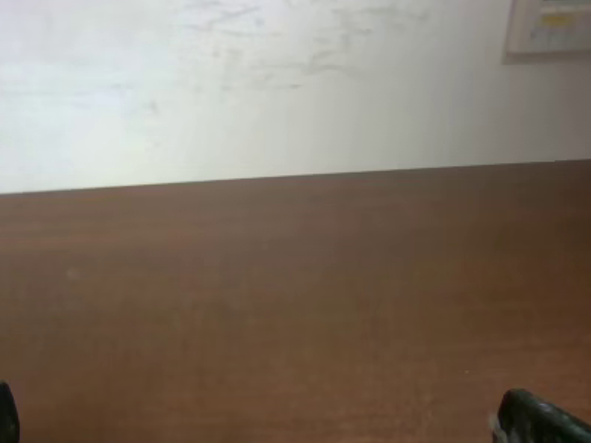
Of the two, point (x=293, y=301) and point (x=136, y=103), which is closest to the camera?
Point (x=293, y=301)
If you measured straight from point (x=136, y=259) to point (x=136, y=103) with a ruler, what would you get? Measure in cm. Roughly is fine.
21cm
How much further away from here is point (x=266, y=83) than point (x=380, y=359)? Measure in cm. Roughly is fine.
23cm
